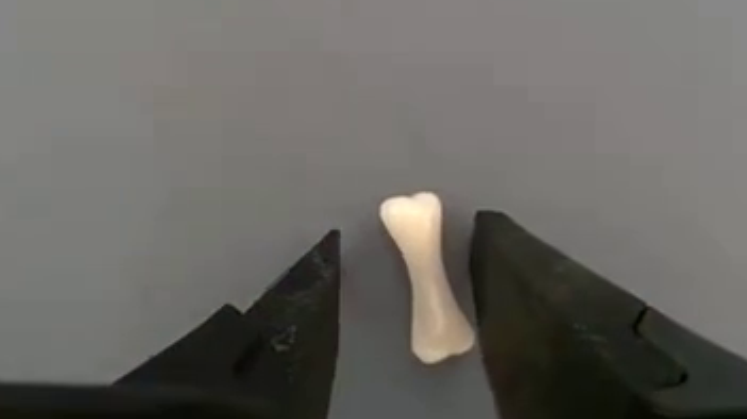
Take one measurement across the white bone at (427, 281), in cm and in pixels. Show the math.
Physical size ~ 2.4 cm
Edge pixels: (405, 196), (446, 355)
Apparent size = sqrt((446 - 405)**2 + (355 - 196)**2) = 164 px
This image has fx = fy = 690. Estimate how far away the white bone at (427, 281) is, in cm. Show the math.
Depth = focal length * physical size / apparent size = 690 * 2.4 / 164 = 10.1 cm
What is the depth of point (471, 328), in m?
0.102
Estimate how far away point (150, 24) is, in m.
0.110
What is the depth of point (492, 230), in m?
0.099
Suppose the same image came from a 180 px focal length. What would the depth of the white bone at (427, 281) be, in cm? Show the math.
Depth = focal length * physical size / apparent size = 180 * 2.4 / 164 = 2.6 cm
